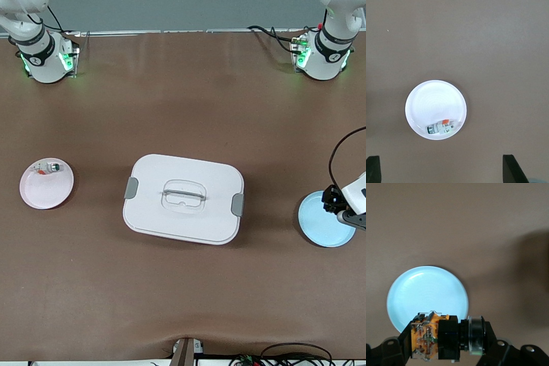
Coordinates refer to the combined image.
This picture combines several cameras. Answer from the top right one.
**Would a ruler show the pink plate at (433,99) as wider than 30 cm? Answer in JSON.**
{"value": false}

